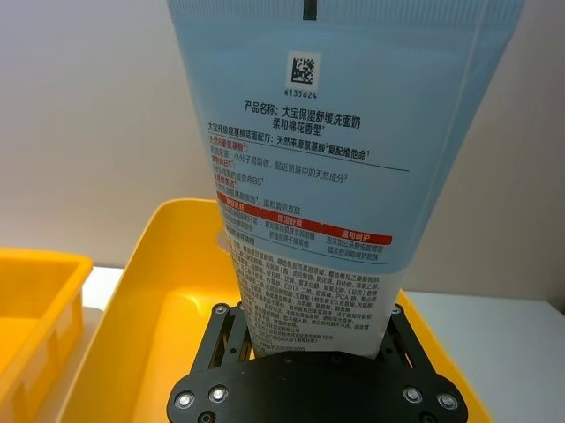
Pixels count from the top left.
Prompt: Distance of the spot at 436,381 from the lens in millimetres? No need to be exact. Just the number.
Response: 115

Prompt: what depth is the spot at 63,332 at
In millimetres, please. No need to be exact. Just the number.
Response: 274

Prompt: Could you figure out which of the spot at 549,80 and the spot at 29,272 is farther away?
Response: spot at 549,80

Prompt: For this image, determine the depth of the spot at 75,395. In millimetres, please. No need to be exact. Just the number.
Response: 154

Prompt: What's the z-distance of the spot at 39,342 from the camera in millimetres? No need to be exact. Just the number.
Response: 225

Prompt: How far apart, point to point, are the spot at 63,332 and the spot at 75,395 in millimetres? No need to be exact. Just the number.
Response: 147

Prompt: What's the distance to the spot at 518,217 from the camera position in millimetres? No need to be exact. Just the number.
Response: 469

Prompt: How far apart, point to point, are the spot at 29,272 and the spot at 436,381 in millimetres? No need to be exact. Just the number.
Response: 339

